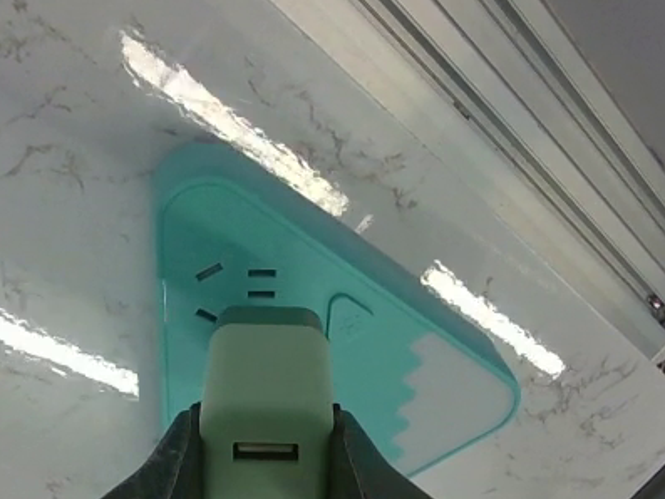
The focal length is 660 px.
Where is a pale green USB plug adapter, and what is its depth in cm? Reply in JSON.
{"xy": [267, 402], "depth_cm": 12.8}
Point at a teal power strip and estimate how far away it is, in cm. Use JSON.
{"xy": [240, 240], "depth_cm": 17.2}
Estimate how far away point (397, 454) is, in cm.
22.0
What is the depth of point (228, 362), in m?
0.14
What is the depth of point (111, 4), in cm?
16.4
